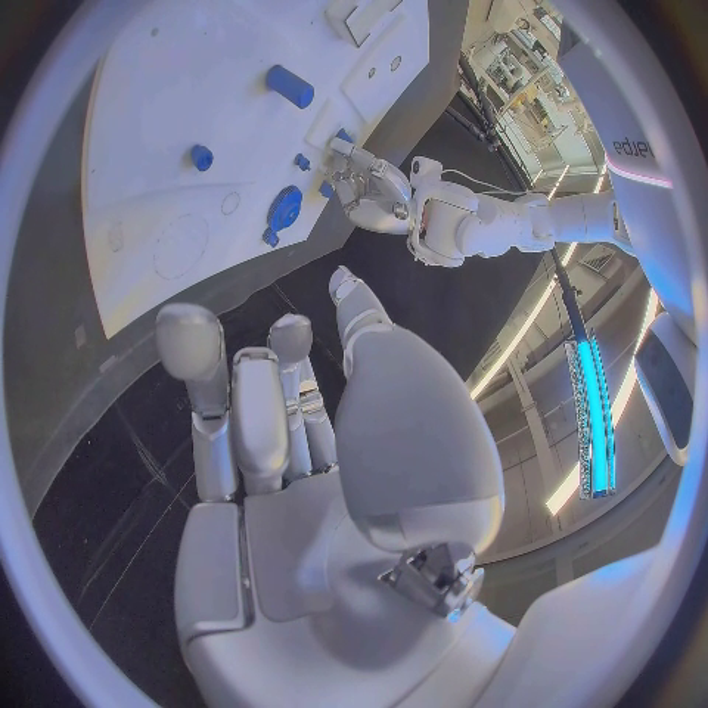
Tell me the distance from the camera to point <236, 211>. (in meters) Number only.
0.181
Work out which of point <232, 244> and point <512, 360> is closer to the camera.
point <232, 244>
So how far away from us is point <211, 252> in this picture in meters? Number only.
0.188
Need depth of point <469, 310> from the camera. (in meters) Number only.
1.036
In this picture, how far from the camera is point <453, 295> in meters? Number only.
1.007
How far back from the lens is point <511, 447> in meters? Number only.
1.852
